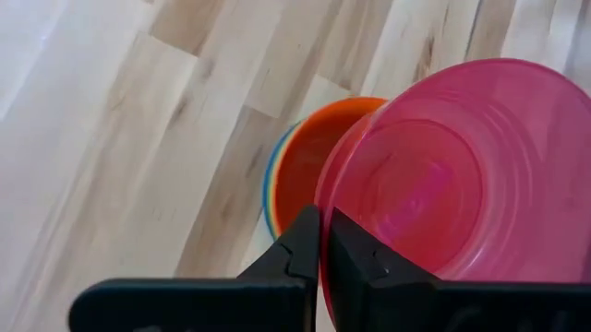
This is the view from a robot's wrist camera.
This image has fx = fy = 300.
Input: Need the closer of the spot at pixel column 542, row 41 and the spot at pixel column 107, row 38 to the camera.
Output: spot at pixel column 107, row 38
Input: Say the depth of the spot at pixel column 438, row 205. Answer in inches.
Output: 5.4
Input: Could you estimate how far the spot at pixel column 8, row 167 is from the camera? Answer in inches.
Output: 7.4
